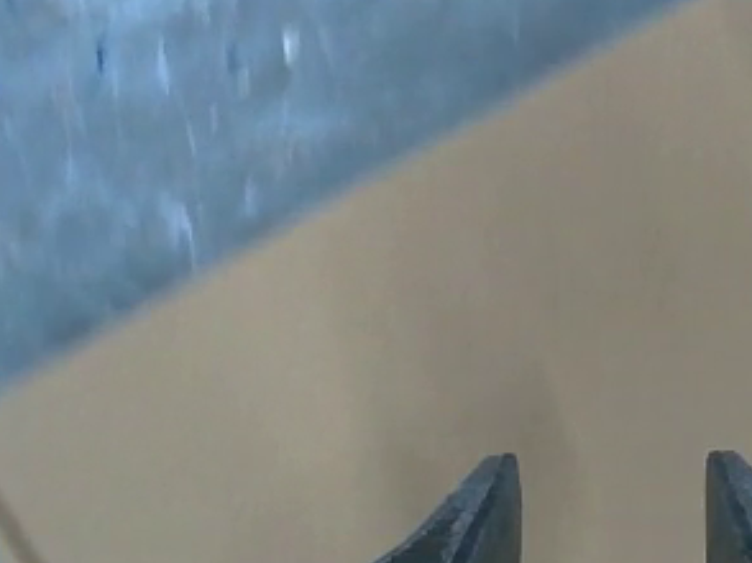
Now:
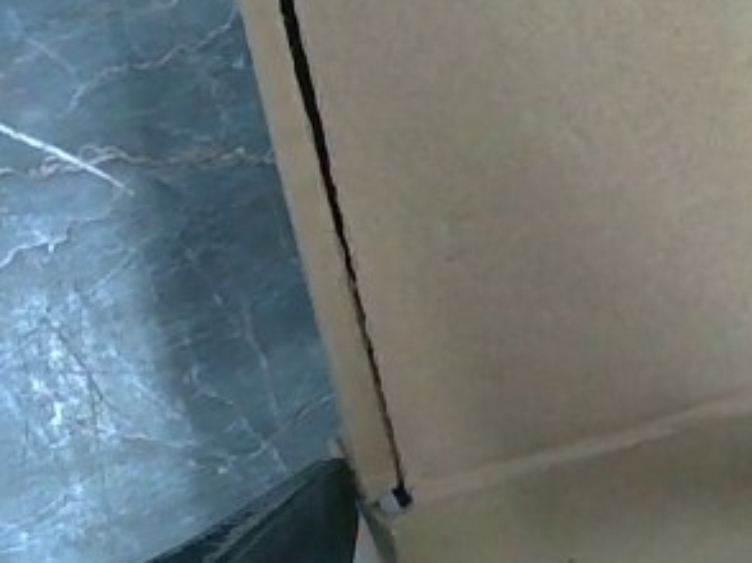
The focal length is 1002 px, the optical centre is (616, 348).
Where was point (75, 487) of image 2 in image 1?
out of view
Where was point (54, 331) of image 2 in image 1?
out of view
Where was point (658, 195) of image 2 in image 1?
hidden
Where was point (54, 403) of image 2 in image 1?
out of view
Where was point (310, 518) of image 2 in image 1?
on the gripper
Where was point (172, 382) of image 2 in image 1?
out of view
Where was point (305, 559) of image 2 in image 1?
on the gripper
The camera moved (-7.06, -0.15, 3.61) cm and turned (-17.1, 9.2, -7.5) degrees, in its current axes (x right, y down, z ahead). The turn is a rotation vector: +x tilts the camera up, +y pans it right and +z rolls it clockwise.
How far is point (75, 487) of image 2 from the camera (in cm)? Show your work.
Same point in image 1: out of view, so can't triangulate
Depth by eye ≈ 18.4 cm
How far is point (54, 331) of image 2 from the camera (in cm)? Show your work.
Same point in image 1: out of view, so can't triangulate
Depth by eye ≈ 17.9 cm
